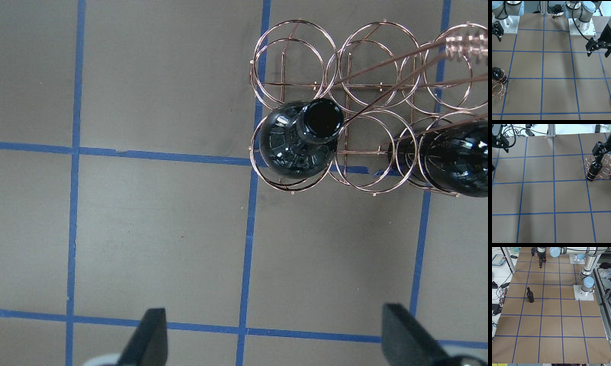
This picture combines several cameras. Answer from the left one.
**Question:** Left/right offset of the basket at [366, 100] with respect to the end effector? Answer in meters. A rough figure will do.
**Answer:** I'd say 0.15 meters to the right.

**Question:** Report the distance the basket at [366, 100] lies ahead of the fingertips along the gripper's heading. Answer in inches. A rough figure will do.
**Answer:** The basket at [366, 100] is 13 inches ahead.

